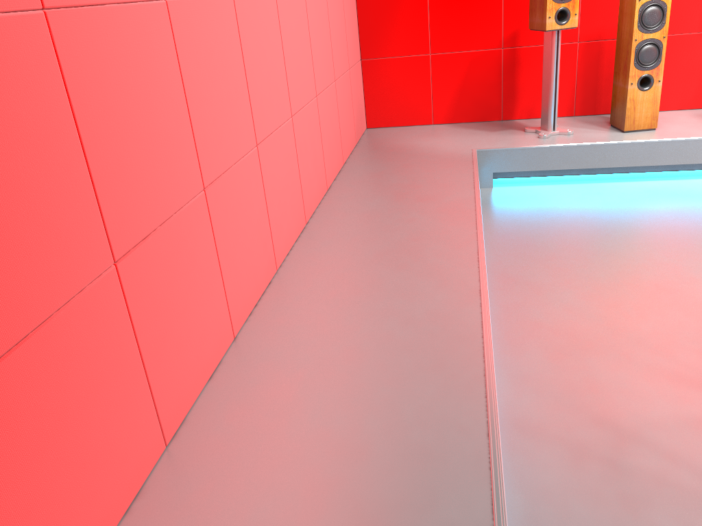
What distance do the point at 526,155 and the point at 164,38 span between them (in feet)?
8.83

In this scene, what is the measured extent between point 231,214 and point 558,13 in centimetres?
288

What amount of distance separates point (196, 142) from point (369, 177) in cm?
183

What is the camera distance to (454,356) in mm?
1737

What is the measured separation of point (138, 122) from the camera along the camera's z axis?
1390 mm

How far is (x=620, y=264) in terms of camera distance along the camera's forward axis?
272 centimetres

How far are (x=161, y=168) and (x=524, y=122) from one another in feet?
11.1

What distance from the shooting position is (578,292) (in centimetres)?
252

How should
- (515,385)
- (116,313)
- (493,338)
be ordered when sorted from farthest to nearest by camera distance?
(493,338)
(515,385)
(116,313)

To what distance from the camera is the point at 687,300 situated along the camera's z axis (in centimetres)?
238

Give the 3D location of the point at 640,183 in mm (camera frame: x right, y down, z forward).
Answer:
(1740, -476, 3653)

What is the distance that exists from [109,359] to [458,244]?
5.08 feet

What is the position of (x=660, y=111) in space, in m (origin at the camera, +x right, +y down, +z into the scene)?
(2.15, -1.06, 4.23)

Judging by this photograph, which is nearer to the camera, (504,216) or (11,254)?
(11,254)

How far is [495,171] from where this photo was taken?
3797 millimetres

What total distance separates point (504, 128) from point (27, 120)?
3620 millimetres

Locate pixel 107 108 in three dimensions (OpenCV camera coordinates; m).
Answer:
(-0.51, -0.32, 1.27)

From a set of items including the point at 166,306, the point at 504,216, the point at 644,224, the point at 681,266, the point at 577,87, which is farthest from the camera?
the point at 577,87

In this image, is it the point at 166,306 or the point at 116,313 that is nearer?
the point at 116,313

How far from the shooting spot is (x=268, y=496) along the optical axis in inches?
51.9

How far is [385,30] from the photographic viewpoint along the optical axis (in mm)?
4295

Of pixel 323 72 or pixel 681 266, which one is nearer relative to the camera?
pixel 681 266

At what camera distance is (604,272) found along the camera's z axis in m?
2.65
